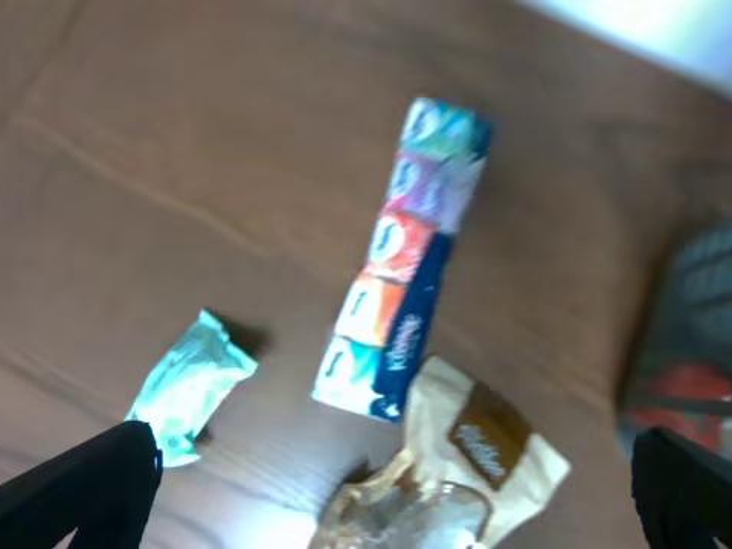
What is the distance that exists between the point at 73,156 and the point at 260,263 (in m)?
0.208

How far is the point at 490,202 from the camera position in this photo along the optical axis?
468 mm

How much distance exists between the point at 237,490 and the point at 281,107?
1.161 ft

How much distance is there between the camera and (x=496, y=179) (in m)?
0.472

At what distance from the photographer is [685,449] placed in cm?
7.5

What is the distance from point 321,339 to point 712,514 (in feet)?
1.287

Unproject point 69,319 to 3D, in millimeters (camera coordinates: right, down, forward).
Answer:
(-265, 40, 457)

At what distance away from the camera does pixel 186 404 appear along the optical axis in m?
0.403

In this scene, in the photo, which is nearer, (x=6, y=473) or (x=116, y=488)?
(x=116, y=488)

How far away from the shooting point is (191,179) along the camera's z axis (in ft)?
1.566

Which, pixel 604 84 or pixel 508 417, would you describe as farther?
pixel 604 84

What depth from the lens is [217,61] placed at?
0.499 m

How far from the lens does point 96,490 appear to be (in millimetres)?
81

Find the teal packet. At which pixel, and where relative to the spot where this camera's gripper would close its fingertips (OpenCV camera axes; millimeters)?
[191,385], offset (-141, 53, 302)

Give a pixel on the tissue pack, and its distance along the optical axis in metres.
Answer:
(401,263), 0.395 metres

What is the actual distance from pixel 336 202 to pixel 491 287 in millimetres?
166

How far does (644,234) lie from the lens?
459 millimetres

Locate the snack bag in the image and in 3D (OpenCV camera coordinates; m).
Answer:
[453, 476], at (0.069, 0.158, 0.383)

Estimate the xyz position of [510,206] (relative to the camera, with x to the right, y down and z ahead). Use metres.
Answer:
(0.138, -0.065, 0.467)

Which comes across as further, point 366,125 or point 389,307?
point 366,125
